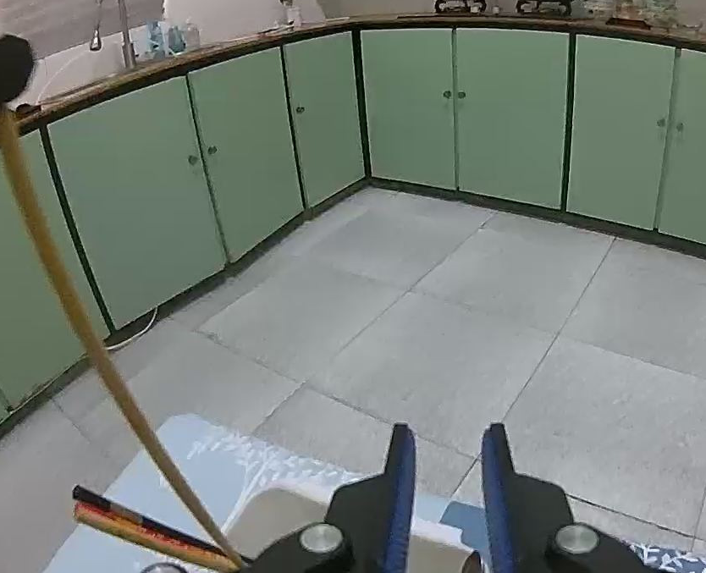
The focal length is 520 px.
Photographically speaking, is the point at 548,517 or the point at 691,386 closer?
the point at 548,517

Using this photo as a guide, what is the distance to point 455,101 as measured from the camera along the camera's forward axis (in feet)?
6.367

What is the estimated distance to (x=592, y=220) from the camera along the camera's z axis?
1.820 meters

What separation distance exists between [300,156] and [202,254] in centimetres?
57.7

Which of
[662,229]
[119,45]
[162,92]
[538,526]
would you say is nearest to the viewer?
[538,526]

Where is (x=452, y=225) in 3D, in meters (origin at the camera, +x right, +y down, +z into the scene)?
(0.384, -0.240, 1.991)

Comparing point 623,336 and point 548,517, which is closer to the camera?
point 548,517

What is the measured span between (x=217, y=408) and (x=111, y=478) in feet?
1.128

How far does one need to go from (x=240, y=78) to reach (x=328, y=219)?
2.414ft

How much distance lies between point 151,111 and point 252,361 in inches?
32.12

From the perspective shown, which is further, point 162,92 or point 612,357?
point 162,92

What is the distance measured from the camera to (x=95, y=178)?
1.381 meters

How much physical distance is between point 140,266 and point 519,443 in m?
1.243

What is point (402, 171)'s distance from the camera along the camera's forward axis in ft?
7.486

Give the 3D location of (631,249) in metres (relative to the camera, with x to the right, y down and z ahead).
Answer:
(1.006, -0.147, 1.691)

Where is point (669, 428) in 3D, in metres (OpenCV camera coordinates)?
(0.720, 0.329, 1.003)

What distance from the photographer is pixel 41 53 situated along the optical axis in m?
1.541

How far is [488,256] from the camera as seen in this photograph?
69.36 inches

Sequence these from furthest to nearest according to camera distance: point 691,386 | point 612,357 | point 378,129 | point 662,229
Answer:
1. point 378,129
2. point 662,229
3. point 612,357
4. point 691,386

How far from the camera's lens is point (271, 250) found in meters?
2.013

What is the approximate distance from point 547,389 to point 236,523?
106.1cm

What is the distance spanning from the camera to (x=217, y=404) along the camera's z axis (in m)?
1.316

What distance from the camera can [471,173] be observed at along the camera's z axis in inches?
81.37
